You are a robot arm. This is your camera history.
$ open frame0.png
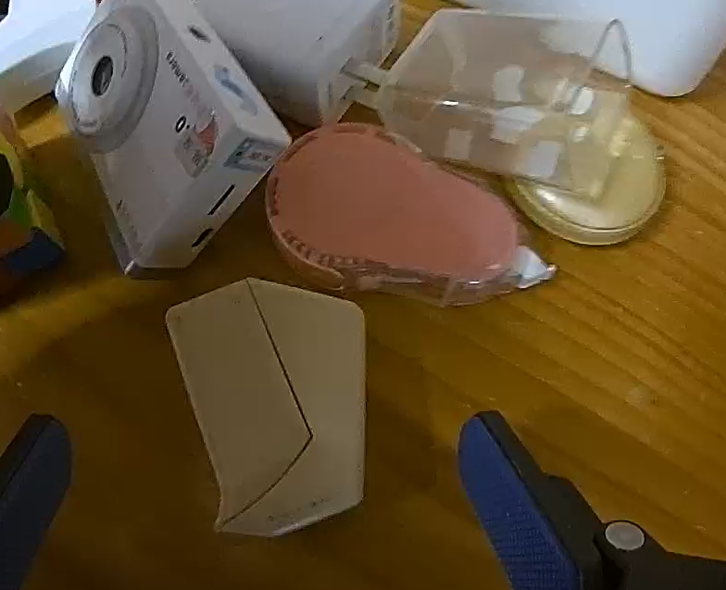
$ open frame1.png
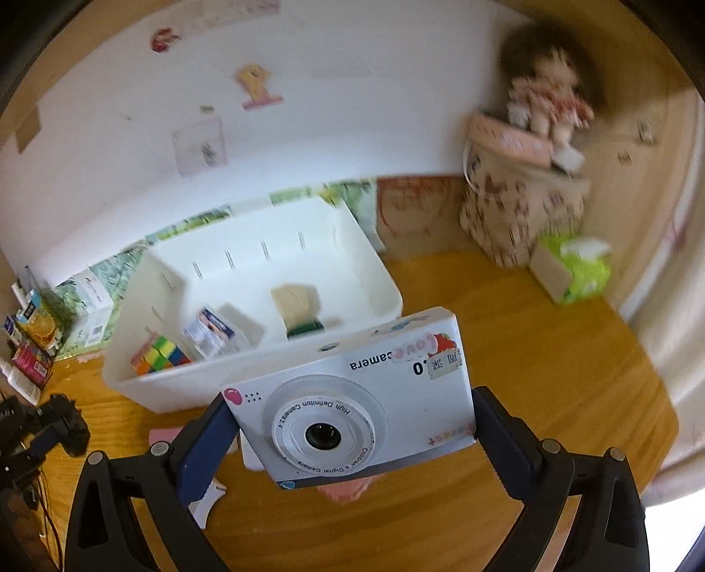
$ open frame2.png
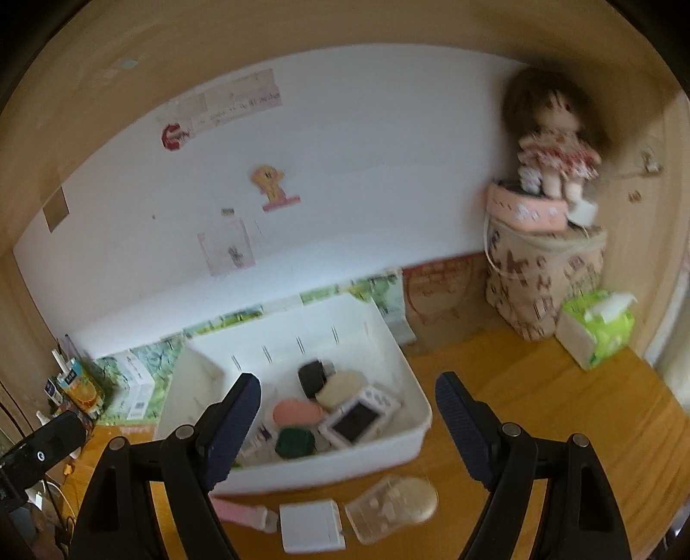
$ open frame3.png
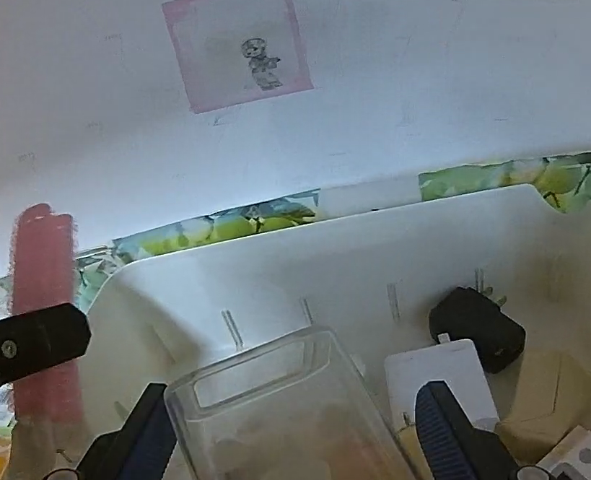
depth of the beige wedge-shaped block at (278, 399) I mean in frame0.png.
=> approximately 0.124 metres
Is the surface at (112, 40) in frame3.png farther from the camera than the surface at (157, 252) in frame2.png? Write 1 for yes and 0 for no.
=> 0
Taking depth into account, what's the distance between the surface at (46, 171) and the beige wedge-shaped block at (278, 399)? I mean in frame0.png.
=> approximately 0.125 metres
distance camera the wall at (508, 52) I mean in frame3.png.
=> approximately 0.209 metres
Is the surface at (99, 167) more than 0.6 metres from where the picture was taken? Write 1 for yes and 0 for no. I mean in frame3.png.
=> 0
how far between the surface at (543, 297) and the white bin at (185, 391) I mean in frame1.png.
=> approximately 0.471 metres
